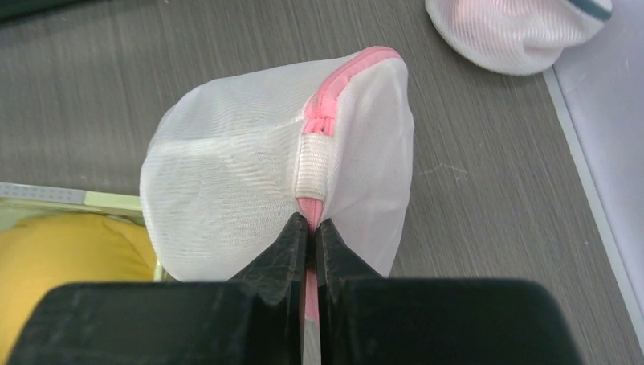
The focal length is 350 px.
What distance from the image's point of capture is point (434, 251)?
369mm

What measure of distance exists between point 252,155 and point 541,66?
0.341 meters

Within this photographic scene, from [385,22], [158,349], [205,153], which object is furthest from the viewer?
[385,22]

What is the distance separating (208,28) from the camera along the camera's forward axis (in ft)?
1.250

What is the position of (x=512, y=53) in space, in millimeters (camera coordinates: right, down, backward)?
(187, -127, -340)

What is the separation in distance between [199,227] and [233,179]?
3.5cm

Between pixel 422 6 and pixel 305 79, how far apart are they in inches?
12.52

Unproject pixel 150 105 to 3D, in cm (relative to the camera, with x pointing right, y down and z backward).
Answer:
(-18.0, -8.0, -36.0)

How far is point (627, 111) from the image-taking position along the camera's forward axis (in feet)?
1.208

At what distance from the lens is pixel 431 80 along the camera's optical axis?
401 mm

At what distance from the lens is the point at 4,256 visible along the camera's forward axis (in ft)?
0.941

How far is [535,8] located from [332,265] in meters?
0.354

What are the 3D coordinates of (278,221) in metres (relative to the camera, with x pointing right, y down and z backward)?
(-0.020, 0.018, -0.157)

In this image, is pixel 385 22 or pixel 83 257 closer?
pixel 83 257

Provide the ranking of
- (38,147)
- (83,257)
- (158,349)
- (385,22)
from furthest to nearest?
1. (385,22)
2. (38,147)
3. (83,257)
4. (158,349)

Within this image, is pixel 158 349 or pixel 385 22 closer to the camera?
pixel 158 349

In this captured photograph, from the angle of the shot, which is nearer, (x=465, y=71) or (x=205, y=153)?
(x=205, y=153)

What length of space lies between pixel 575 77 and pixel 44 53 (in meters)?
0.598

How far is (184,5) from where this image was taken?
0.382 meters

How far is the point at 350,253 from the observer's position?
0.101 metres

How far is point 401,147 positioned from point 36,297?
30.7 cm

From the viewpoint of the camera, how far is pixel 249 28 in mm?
387

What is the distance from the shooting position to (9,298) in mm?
276
